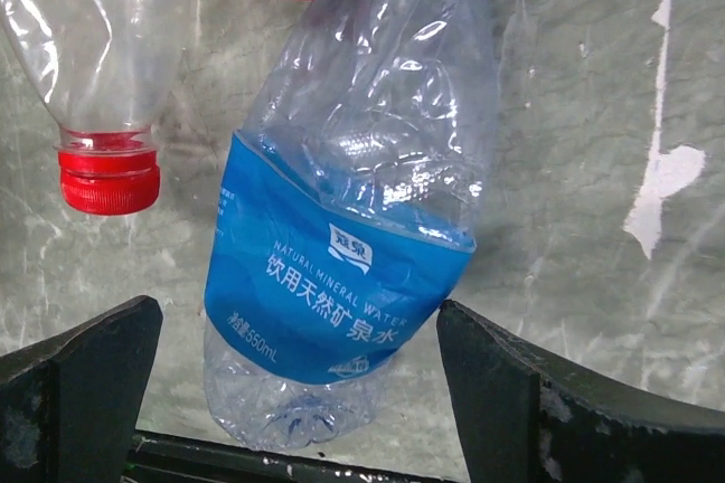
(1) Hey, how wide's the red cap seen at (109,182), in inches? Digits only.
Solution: 0.8
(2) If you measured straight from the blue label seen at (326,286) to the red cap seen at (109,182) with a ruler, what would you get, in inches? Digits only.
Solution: 3.0
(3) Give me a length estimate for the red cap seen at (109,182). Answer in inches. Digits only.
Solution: 1.2
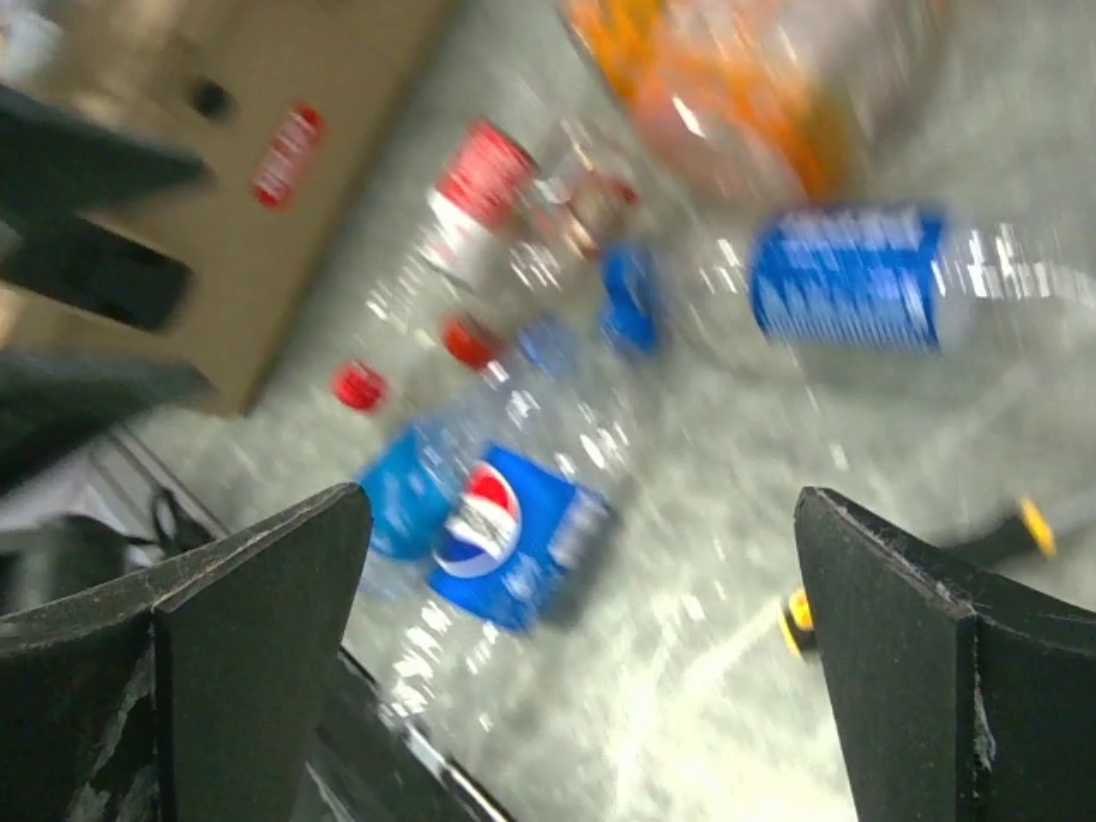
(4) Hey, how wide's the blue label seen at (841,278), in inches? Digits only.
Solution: 2.8
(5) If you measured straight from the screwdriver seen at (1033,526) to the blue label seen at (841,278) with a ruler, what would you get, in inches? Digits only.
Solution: 4.5
